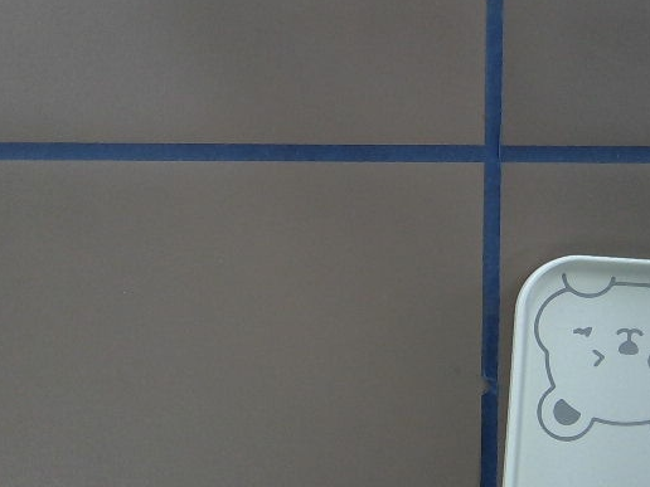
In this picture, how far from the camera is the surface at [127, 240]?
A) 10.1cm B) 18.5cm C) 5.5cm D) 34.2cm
D
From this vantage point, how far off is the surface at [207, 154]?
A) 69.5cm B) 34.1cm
B
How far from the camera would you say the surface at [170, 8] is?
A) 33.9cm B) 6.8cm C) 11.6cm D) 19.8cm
A
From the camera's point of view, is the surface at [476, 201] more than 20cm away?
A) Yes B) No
A
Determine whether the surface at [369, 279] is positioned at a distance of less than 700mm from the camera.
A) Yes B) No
A
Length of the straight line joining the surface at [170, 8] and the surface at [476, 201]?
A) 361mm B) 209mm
B
